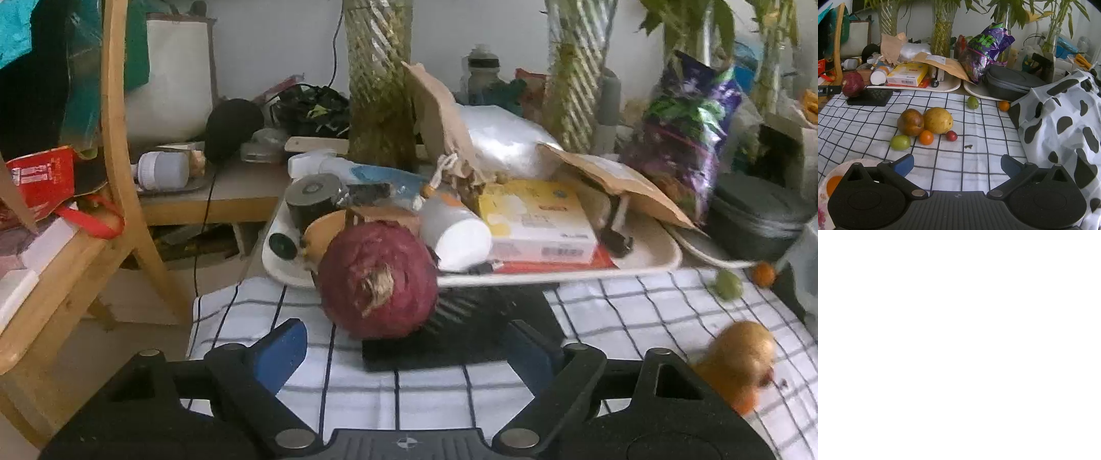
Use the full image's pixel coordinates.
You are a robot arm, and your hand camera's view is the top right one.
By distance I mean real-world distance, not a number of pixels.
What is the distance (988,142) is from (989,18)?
90.3cm

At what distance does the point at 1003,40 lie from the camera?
336 mm

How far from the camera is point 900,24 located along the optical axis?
0.73m

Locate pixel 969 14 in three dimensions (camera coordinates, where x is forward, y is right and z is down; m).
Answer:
(0.694, 0.083, -0.756)

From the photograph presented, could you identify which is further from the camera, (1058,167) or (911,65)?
(911,65)

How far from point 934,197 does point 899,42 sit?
519 mm

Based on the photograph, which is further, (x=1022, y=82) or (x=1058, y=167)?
(x=1022, y=82)

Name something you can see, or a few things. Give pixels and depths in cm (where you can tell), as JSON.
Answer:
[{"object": "yellow pear", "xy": [938, 120], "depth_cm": 23.1}, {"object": "flowered plate", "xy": [822, 195]}, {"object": "orange fruit", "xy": [833, 182]}, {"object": "small red fruit", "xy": [951, 136], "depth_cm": 24.4}, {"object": "checked cloth", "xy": [977, 168], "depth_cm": 21.8}, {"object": "cow-patterned cloth", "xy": [1066, 124], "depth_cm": 22.1}]

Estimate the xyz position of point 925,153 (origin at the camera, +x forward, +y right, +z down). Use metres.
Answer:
(0.229, -0.058, 0.054)

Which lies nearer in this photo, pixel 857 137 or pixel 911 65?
pixel 857 137

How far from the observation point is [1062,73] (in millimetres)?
326

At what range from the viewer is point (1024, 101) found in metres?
0.31

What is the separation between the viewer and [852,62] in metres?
0.60

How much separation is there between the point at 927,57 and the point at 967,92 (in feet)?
0.52

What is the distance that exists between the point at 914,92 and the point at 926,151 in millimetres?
196

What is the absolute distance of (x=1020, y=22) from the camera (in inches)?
13.81

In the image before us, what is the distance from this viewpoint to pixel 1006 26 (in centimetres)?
35.9

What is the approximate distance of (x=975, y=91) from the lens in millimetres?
370
